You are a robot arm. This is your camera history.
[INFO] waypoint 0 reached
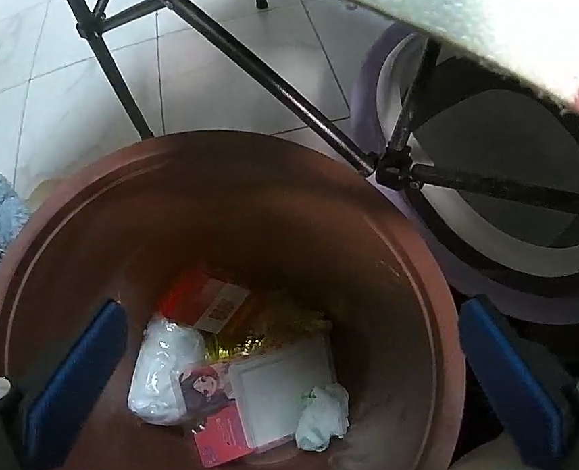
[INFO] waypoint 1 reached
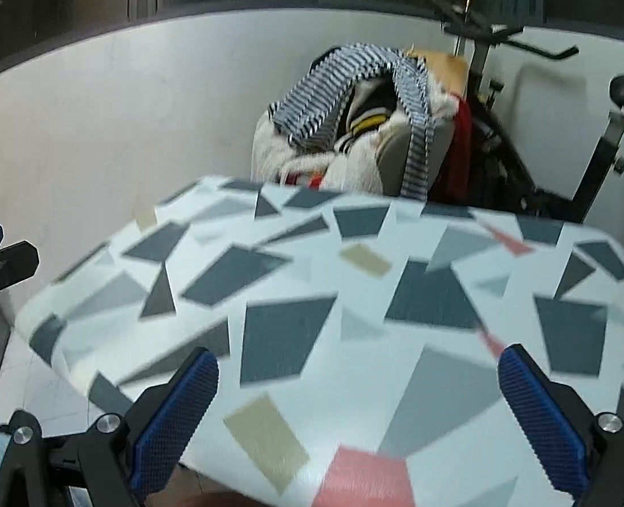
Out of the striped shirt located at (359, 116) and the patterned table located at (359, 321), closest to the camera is the patterned table.
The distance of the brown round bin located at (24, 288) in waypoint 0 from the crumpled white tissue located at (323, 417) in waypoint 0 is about 26.3 centimetres.
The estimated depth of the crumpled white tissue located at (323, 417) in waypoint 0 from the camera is 34.6 centimetres.
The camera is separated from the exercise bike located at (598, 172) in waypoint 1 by 73.5 centimetres.
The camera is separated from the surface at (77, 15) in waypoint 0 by 37.4 centimetres.
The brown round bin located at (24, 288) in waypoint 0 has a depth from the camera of 21.1 centimetres.
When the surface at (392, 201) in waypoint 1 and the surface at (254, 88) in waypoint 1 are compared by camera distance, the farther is the surface at (254, 88) in waypoint 1.
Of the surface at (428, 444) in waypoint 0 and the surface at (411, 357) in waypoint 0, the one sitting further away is the surface at (411, 357) in waypoint 0.
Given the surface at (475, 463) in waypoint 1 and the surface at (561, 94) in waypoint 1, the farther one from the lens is the surface at (561, 94) in waypoint 1.
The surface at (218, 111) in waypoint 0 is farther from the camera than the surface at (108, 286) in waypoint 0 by 35.5 centimetres.
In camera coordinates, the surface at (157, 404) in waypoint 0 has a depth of 32.7 centimetres.
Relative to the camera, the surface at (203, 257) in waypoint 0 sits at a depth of 34.7 centimetres.
